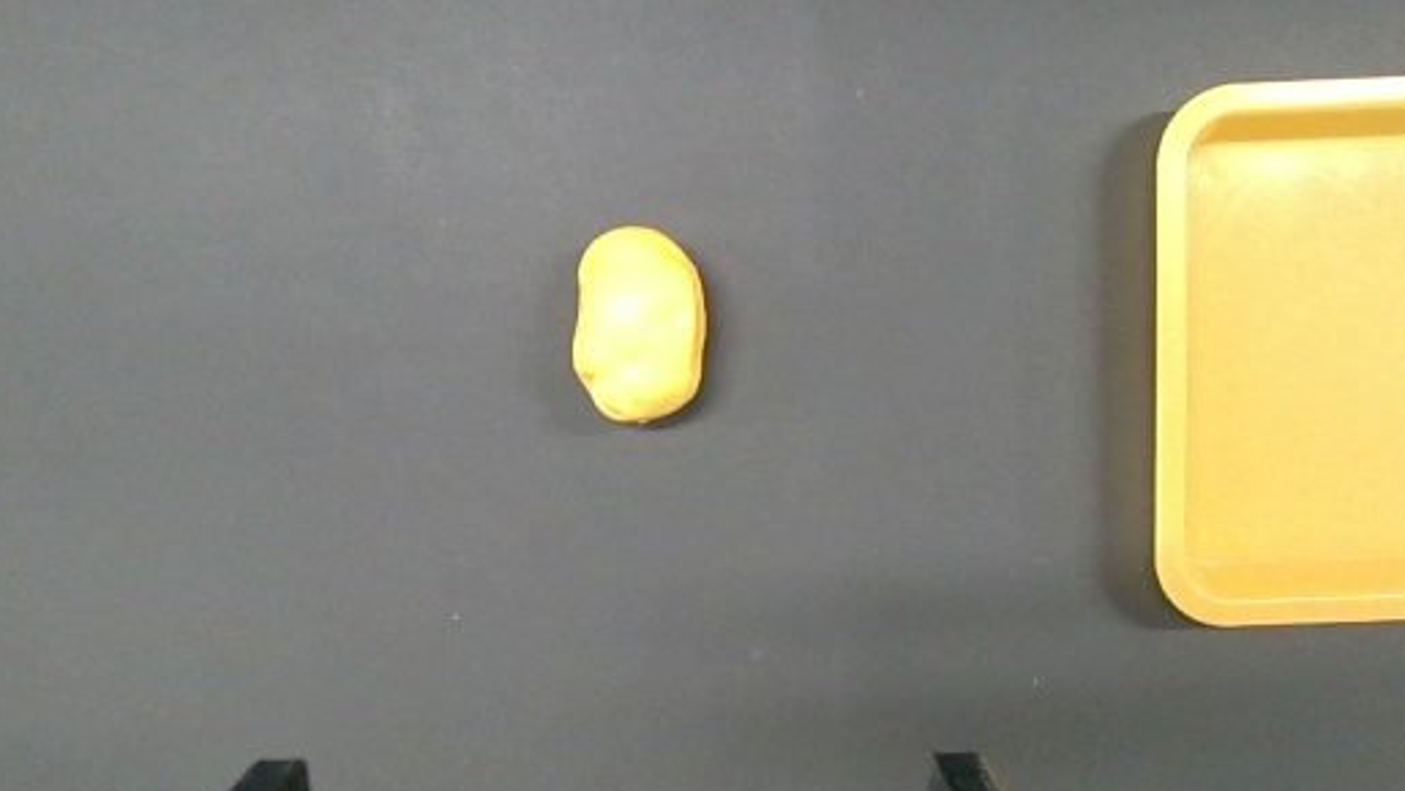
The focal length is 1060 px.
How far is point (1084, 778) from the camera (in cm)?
55.9
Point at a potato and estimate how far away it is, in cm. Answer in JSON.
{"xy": [637, 325], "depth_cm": 49.9}
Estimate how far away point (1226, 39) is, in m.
0.518
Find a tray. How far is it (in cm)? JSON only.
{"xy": [1365, 347], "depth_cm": 52.9}
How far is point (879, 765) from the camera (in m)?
0.561
